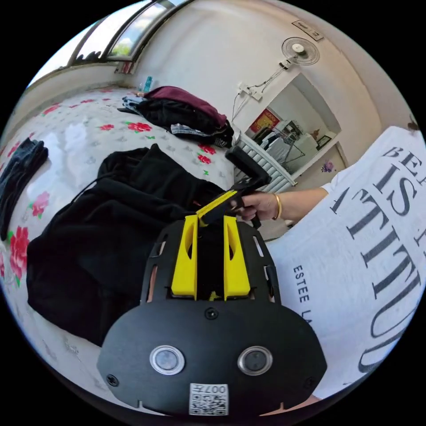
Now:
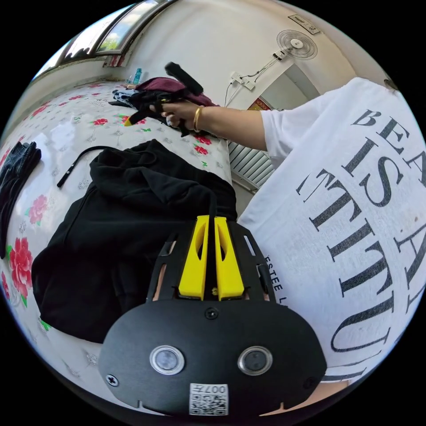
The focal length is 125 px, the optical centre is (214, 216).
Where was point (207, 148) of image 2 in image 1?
[211, 157]
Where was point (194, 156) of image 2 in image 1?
[196, 165]
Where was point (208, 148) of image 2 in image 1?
[211, 158]
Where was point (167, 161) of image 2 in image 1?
[164, 168]
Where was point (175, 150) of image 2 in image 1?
[176, 158]
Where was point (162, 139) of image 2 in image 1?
[165, 146]
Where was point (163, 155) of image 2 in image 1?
[161, 161]
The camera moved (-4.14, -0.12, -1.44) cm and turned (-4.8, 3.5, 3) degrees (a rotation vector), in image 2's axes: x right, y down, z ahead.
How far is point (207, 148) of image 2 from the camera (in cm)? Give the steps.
In image 1: (211, 157)
Lens distortion: too large to triangulate
Depth by eye ≈ 66.3 cm
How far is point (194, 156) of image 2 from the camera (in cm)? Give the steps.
In image 1: (196, 165)
Lens distortion: too large to triangulate
Depth by eye ≈ 54.0 cm
